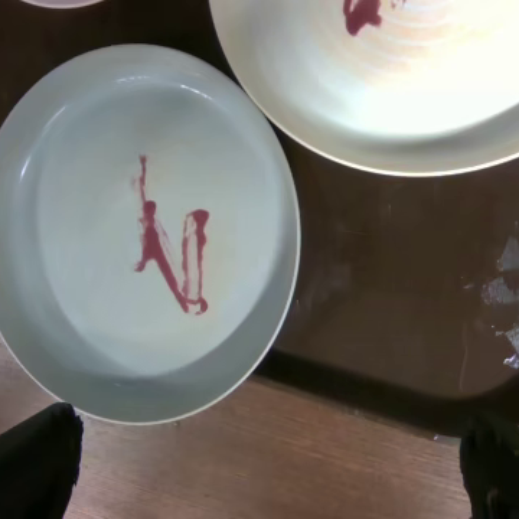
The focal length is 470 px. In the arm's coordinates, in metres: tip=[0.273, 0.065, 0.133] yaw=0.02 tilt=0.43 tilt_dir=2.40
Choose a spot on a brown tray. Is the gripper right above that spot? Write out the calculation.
Brown tray: at (460, 264)
Going straight down, the gripper lands at: (362, 291)
Gap right in the image ≈ 0.044 m
Gap up in the image ≈ 0.015 m
Image right, in the arm's axes = (cos(yaw), sin(yaw)) = (cos(0.02), sin(0.02)) = (1.000, 0.020)
Image up, in the arm's axes = (-sin(yaw), cos(yaw)) = (-0.020, 1.000)
Move = gap right · image right + gap up · image up = 0.044 · (1.000, 0.020) + 0.015 · (-0.020, 1.000) = (0.044, 0.016) m
New position = tip + move = (0.273, 0.065) + (0.044, 0.016) = (0.317, 0.081) m
Length of the move = √(0.044² + 0.016²) = 0.047 m
Lined up (within 0.02 m)? 0.047 ≥ 0.02, so no
